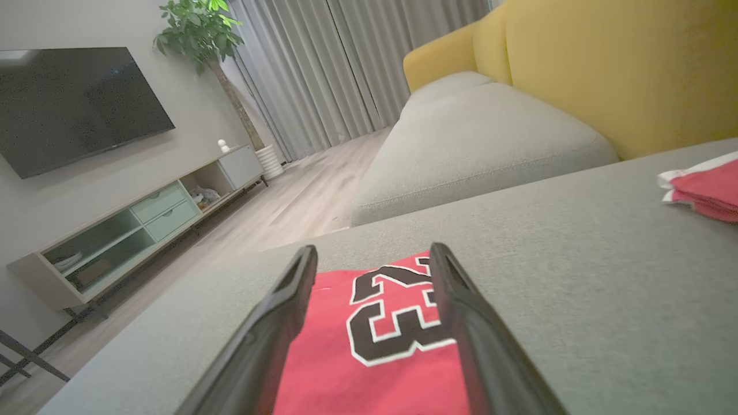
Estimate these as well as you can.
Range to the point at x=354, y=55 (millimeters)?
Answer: 3299mm
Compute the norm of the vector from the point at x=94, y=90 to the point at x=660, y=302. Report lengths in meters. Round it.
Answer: 3.03m
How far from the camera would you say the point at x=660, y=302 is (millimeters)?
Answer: 171mm
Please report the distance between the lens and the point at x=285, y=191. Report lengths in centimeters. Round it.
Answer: 263cm
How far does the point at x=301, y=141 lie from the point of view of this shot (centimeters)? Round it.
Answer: 397cm
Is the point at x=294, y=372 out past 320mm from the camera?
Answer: No
